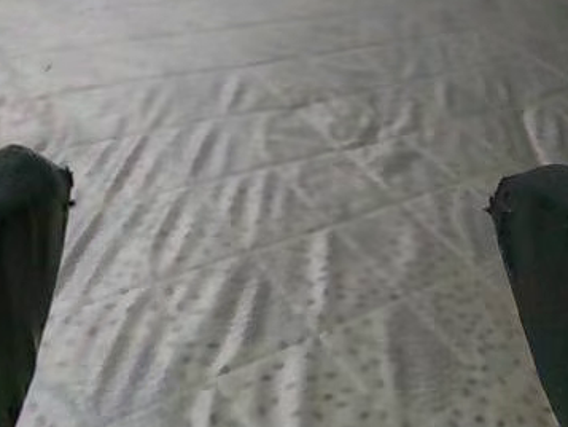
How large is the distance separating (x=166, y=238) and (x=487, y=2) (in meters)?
0.826

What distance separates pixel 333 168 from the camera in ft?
2.315

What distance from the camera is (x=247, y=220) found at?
618 mm

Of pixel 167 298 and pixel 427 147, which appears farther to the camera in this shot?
pixel 427 147

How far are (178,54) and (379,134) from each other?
10.66 inches

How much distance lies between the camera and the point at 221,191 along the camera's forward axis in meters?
0.639

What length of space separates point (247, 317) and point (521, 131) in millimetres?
490

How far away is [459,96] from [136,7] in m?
0.459

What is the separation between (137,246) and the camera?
0.564 m

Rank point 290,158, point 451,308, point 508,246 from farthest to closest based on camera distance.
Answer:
point 290,158 > point 451,308 > point 508,246

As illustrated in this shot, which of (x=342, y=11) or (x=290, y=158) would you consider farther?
(x=342, y=11)

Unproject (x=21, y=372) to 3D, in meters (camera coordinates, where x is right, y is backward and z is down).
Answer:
(-0.034, -0.083, 0.020)

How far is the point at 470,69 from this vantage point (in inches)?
37.17

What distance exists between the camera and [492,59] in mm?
980

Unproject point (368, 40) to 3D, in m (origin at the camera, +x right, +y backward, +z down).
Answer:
(0.122, -0.946, -0.253)

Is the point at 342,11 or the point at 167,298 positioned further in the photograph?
the point at 342,11

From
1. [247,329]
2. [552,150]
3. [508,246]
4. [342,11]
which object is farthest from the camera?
[342,11]

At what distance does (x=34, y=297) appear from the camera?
85 mm

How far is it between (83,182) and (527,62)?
0.705m

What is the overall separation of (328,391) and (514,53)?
0.705 meters

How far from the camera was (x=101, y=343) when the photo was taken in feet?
1.599

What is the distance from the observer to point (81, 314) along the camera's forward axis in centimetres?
50.2

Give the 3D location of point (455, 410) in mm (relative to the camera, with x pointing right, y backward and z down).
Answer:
(128, -519, 147)
